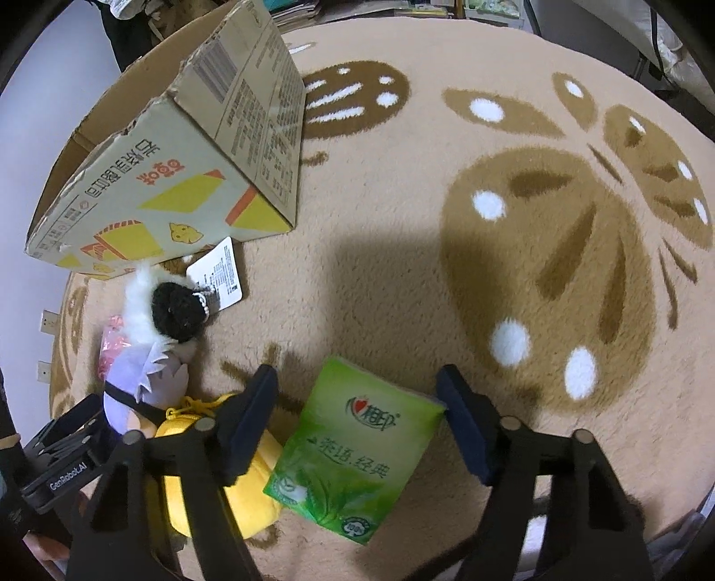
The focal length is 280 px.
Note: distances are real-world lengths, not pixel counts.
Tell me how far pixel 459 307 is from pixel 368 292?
4.6 centimetres

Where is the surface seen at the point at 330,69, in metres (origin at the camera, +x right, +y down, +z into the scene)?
(-0.026, -0.215, 0.194)

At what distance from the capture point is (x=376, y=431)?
0.094 m

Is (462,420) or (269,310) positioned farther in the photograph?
(269,310)

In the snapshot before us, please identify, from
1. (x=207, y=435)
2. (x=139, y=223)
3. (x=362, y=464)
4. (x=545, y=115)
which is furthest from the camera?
(x=545, y=115)

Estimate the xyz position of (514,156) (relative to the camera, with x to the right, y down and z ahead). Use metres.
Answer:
(0.099, -0.088, 0.137)

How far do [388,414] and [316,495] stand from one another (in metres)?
0.045

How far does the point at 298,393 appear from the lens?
133 millimetres

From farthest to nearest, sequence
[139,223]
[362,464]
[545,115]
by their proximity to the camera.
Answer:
[545,115], [139,223], [362,464]

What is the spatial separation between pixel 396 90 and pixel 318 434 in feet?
0.752

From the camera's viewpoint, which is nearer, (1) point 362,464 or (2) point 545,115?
(1) point 362,464

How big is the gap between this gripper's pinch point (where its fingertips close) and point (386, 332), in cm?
2.3

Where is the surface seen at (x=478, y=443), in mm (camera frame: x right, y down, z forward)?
(37, 45, 70)

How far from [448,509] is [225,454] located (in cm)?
11.0

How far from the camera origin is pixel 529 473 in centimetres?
5.1

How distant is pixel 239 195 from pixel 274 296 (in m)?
0.059

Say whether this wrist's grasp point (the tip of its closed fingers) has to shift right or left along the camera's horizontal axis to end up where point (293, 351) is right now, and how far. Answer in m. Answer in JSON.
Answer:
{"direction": "left", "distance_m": 0.034}

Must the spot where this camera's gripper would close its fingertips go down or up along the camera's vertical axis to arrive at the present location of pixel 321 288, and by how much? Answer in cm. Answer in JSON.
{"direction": "up", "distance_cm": 4.1}

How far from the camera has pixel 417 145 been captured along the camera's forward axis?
5.97 inches

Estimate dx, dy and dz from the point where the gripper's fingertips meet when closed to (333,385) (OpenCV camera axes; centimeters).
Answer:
(-1.1, -0.2, -2.8)

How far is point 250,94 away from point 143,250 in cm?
13.0

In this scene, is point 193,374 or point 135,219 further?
point 193,374

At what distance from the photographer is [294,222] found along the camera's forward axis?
15.3cm

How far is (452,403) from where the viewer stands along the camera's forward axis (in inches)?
3.70

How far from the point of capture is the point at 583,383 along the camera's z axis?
0.102 m

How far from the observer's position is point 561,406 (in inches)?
4.03

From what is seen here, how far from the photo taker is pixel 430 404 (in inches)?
3.74
